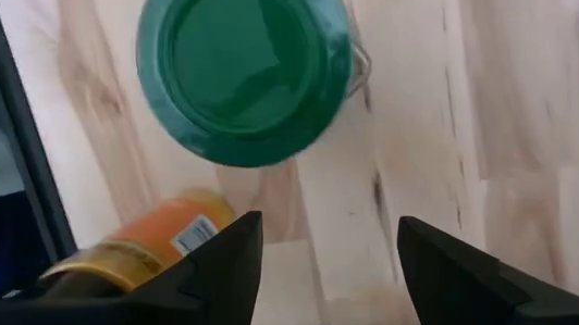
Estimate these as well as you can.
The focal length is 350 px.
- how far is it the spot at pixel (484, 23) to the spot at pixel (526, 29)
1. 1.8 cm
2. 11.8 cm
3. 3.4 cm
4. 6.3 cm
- 1. 1.8 cm
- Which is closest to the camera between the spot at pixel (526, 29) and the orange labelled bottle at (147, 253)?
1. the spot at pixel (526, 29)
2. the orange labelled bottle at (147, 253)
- 2. the orange labelled bottle at (147, 253)
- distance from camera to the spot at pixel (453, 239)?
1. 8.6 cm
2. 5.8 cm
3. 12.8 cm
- 1. 8.6 cm
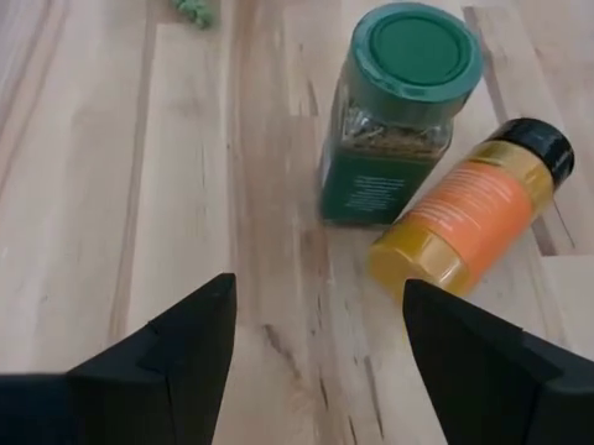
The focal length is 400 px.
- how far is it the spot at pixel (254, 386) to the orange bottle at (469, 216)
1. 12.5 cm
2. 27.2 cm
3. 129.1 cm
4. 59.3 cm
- 1. 12.5 cm
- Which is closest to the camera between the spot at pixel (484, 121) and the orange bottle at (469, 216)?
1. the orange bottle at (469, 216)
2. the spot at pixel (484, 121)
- 1. the orange bottle at (469, 216)
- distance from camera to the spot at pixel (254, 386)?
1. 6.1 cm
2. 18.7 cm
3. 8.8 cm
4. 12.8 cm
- 2. 18.7 cm
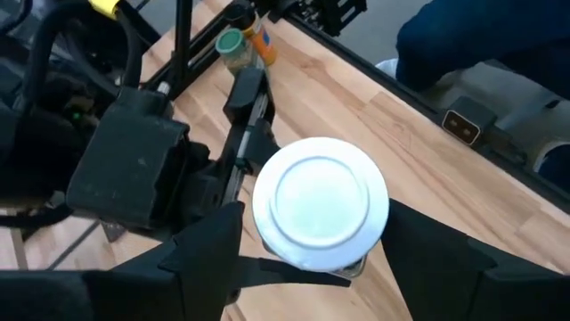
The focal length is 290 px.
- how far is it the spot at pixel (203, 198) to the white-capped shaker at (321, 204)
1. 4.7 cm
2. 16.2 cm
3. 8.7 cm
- 3. 8.7 cm
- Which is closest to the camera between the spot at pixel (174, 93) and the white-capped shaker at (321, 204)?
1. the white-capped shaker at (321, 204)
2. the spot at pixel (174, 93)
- 1. the white-capped shaker at (321, 204)
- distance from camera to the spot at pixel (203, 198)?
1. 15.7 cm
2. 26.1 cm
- 1. 15.7 cm
